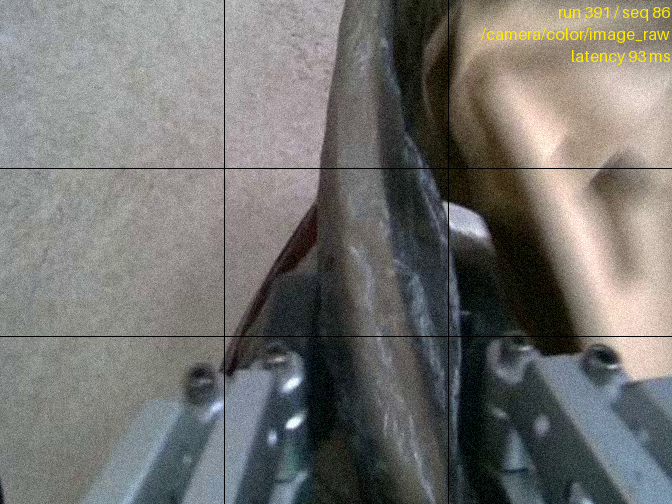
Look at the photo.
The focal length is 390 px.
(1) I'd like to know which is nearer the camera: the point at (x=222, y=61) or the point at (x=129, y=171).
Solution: The point at (x=129, y=171) is closer to the camera.
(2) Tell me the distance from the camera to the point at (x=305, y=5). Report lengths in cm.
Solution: Depth: 43.4 centimeters.
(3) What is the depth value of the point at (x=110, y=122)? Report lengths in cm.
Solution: Depth: 32.9 centimeters.
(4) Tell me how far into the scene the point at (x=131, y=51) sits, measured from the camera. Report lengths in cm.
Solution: 35.5 centimeters from the camera.
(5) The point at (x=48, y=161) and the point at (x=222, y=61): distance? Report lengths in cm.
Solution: My estimate is 16.2 centimeters.
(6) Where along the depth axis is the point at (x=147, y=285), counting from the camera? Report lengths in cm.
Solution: Maybe 30.7 centimeters.
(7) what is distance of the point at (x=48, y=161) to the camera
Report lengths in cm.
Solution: 31.0 centimeters or so.
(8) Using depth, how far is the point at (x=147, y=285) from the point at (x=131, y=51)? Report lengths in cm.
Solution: That's roughly 16.9 centimeters.
